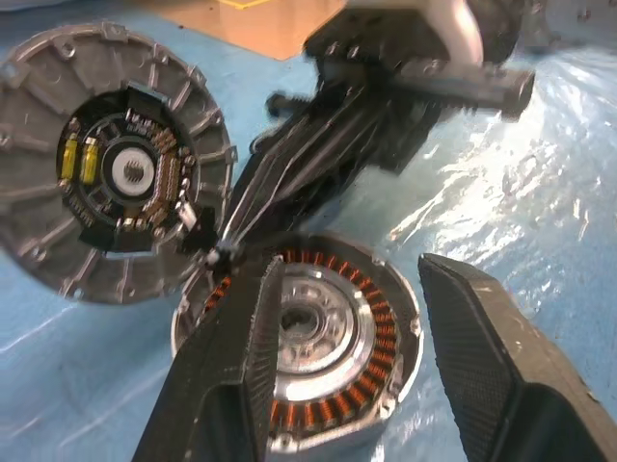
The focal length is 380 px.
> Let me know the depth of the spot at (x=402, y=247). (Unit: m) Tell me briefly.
From the lens, the spot at (x=402, y=247) is about 0.219 m away.
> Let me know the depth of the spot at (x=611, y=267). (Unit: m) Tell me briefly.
From the lens, the spot at (x=611, y=267) is about 0.215 m away.
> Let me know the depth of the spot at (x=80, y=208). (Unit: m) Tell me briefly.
From the lens, the spot at (x=80, y=208) is about 0.116 m away.
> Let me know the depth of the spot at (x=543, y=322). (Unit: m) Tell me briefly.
From the lens, the spot at (x=543, y=322) is about 0.187 m away.
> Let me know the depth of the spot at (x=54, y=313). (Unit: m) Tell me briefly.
From the lens, the spot at (x=54, y=313) is about 0.176 m away.
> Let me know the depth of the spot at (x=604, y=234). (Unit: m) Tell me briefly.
From the lens, the spot at (x=604, y=234) is about 0.234 m away.
